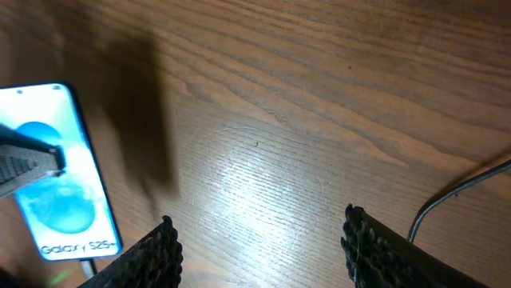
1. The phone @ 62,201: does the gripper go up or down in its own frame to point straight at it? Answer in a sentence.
In the gripper's frame, pointing straight at the phone @ 62,201 requires the gripper to move down.
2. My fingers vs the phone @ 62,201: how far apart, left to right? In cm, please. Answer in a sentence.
The side-to-side move that centers the gripper on the phone @ 62,201 is 15.9 centimetres left.
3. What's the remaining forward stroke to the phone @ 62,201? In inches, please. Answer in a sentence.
Along where the gripper points, the separation between its tips and the phone @ 62,201 is 4.0 inches.
